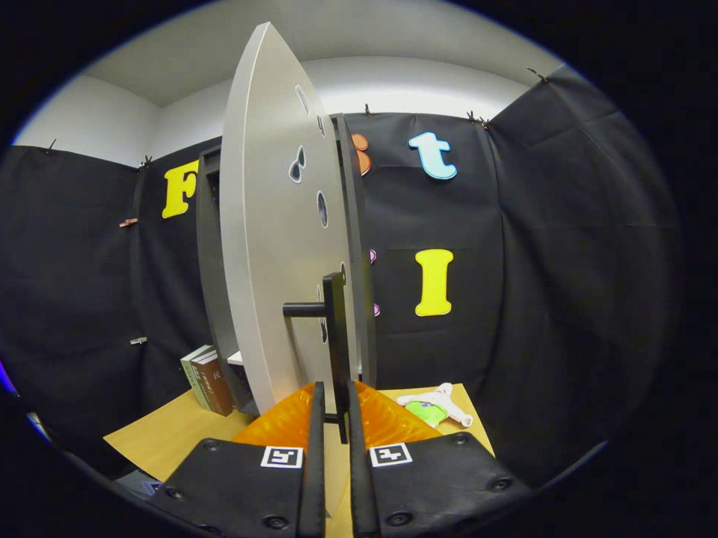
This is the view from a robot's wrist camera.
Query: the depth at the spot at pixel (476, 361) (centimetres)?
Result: About 70.0 centimetres.
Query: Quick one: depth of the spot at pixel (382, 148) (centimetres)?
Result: About 64.8 centimetres.
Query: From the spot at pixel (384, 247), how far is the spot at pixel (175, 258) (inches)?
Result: About 30.3 inches.
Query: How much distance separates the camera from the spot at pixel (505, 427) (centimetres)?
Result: About 60.7 centimetres.
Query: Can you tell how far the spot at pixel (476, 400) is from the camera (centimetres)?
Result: About 72.0 centimetres.
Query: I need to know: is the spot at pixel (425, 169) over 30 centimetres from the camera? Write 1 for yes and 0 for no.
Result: 1
